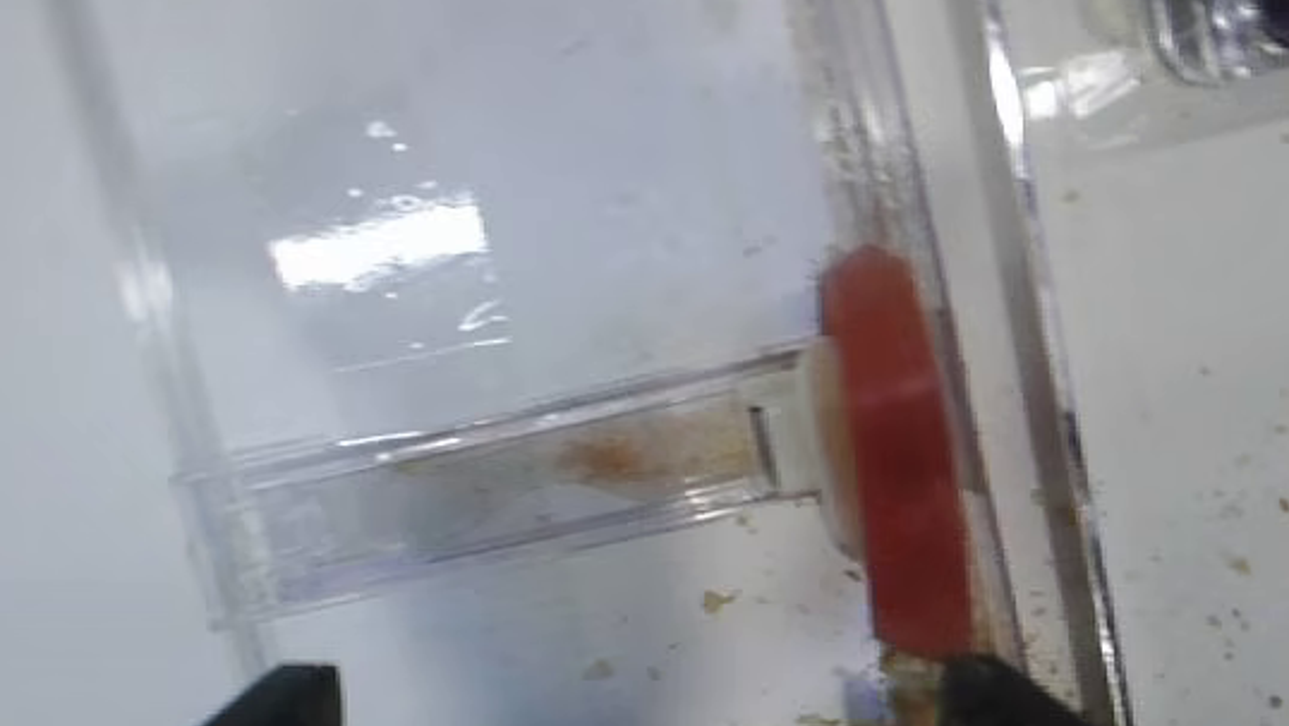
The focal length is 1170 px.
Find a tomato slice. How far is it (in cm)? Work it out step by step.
Position in the image: (870, 305)
Endpoints: (864, 247), (934, 658)
Apparent size = sqrt((934 - 864)^2 + (658 - 247)^2) = 417 px
Actual size ≈ 8.2 cm
Depth = focal length * actual size / apparent size = 1170 * 8.2 / 417 = 23.0 cm
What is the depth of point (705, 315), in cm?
27.4
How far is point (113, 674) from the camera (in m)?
0.289
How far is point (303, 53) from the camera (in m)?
0.270
